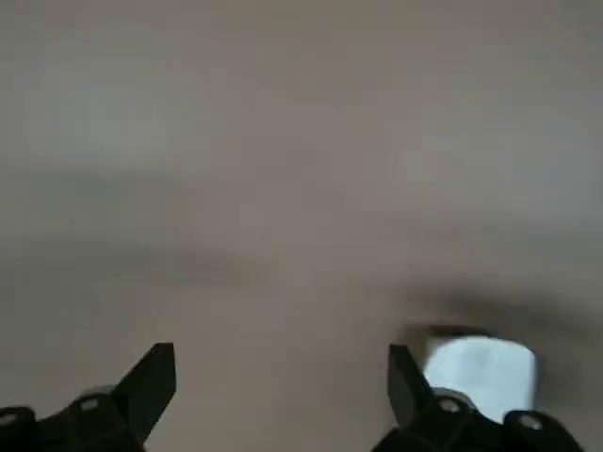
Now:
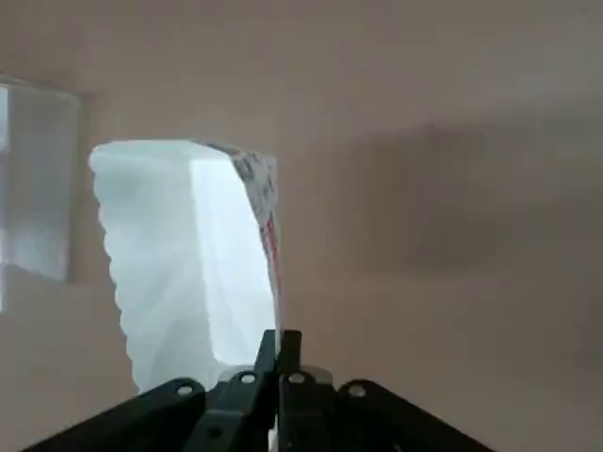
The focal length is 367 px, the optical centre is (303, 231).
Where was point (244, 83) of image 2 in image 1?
[60, 27]
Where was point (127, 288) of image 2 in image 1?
out of view
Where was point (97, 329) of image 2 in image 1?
out of view
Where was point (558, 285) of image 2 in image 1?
[298, 293]
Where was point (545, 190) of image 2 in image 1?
[302, 205]
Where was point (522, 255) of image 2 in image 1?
[274, 258]
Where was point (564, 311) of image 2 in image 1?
[299, 317]
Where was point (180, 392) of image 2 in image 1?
on the gripper
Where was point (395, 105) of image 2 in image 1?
[193, 93]
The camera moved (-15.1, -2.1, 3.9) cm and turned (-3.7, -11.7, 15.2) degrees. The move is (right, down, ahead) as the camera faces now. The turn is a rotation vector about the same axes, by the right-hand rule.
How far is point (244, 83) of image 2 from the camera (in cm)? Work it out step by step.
Same point in image 1: (60, 27)
Lens distortion: small
With the camera's turn undone = (60, 27) rotated by (3.7, 11.7, -15.2) degrees = (108, 78)
Parallax in x = 108 - 244 = -136 px
Pixels from centre = 108 - 303 = -195 px
Depth = (focal length * move right - pixels from centre * move ahead) / parallax = (367 * (-15.1) - (-195) * 3.9) / (-136) = (-5541.7 - (-760.5)) / (-136) = -4781.2 / (-136) = 35.2 cm
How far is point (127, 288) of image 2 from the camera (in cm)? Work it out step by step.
Same point in image 1: out of view, so can't triangulate
Depth by eye ~ 19.7 cm
